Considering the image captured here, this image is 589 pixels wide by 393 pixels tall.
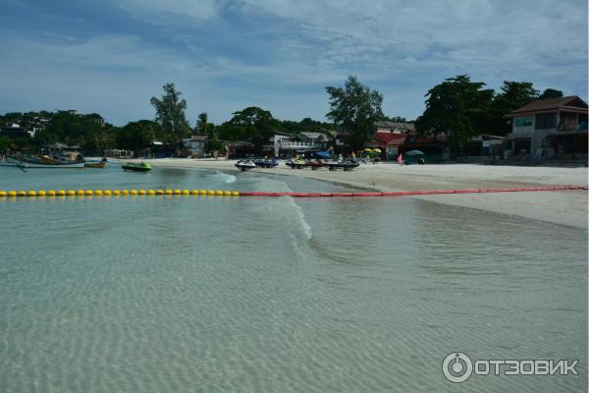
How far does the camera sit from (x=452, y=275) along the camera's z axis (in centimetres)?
786

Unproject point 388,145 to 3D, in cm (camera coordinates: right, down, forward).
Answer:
(1704, -919, 7850)

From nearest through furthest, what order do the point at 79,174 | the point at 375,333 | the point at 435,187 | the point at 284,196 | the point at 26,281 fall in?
the point at 375,333, the point at 26,281, the point at 284,196, the point at 435,187, the point at 79,174

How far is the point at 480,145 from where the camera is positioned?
62.5m

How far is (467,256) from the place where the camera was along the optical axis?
9375 millimetres

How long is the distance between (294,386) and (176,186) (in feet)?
97.8

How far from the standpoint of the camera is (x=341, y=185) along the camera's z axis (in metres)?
34.1

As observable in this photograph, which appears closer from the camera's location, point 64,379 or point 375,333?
point 64,379

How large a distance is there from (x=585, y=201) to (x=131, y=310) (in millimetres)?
21560

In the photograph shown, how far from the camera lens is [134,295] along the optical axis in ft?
22.2

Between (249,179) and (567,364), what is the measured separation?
3848cm

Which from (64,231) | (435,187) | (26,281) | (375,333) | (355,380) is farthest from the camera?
(435,187)

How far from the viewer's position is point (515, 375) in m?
4.34

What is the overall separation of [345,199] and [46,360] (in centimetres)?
1852

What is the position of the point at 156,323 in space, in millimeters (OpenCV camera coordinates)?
(-1793, 1652, 5613)

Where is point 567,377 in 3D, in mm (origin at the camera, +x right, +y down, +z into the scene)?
(2715, 1799, 4289)

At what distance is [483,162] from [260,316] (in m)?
53.1

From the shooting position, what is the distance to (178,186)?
1277 inches

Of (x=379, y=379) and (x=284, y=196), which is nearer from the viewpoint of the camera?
(x=379, y=379)

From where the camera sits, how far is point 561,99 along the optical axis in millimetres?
49812

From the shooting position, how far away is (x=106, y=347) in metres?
4.91

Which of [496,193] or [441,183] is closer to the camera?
[496,193]

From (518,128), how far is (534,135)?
9.33 ft
